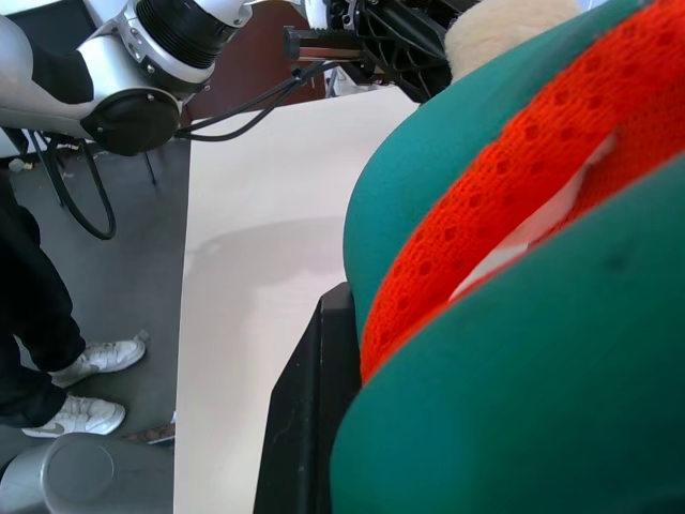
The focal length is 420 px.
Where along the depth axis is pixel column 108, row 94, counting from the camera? 28.8 cm
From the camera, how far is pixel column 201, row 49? 28.9 cm
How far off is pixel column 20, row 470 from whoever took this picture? 35.8 cm
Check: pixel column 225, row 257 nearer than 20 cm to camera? No
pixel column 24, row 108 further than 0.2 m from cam Yes
